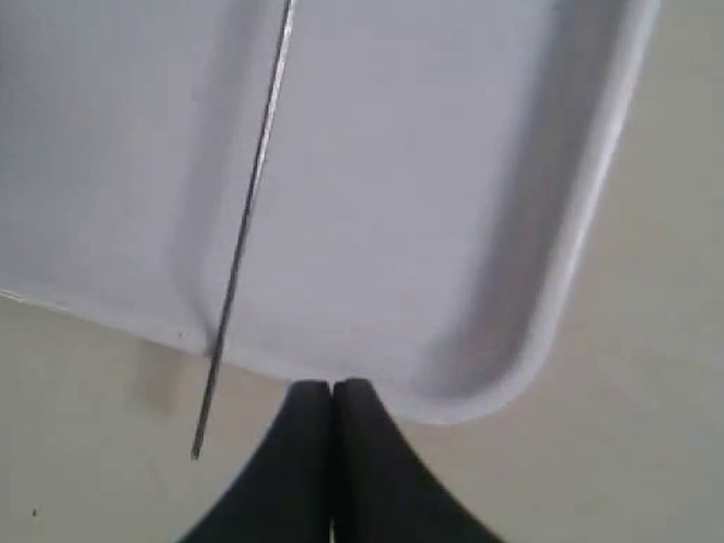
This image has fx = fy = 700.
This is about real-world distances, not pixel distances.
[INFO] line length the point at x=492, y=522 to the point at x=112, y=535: 0.122 m
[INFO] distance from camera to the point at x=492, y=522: 0.209 m
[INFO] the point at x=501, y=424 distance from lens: 0.199 m
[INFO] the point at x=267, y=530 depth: 0.075 m
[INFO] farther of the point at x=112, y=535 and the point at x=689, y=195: the point at x=112, y=535
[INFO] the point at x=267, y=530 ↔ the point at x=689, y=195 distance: 0.141 m
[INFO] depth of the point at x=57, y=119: 0.188 m
